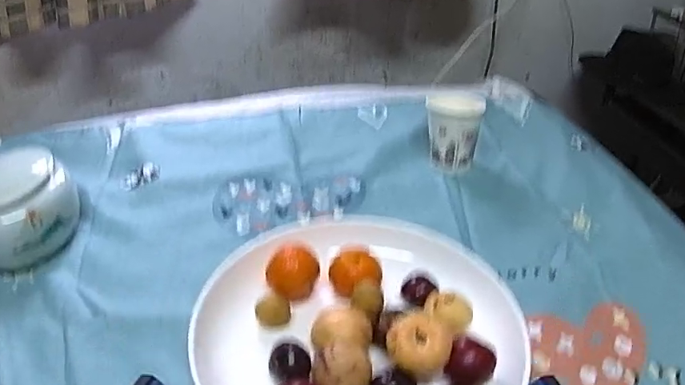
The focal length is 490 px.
<question>Suppose you tipped the photo onto its side so its top edge faced right. Which of the paper cup or the white jar would sit nearer the left edge?</question>
<answer>the white jar</answer>
<question>If a flashlight at the paper cup were aimed straight at the white jar, which way across the photo would its beam point, right or left?</question>
<answer>left</answer>
<question>Suppose the paper cup is pushed on its right side, camera view. Does it slide toward the white jar?</question>
<answer>yes</answer>
<question>Under the convention that brightness falls off with distance from the lens in a depth image, which object shows up more brightly, the mixed fruits or the paper cup?</question>
<answer>the mixed fruits</answer>
<question>If a printer prints this photo starting from its top edge, which of the mixed fruits or the paper cup gets printed first?</question>
<answer>the paper cup</answer>
<question>If you set aside whichever of the mixed fruits and the paper cup is farther from the camera, is the paper cup what remains?</question>
<answer>no</answer>
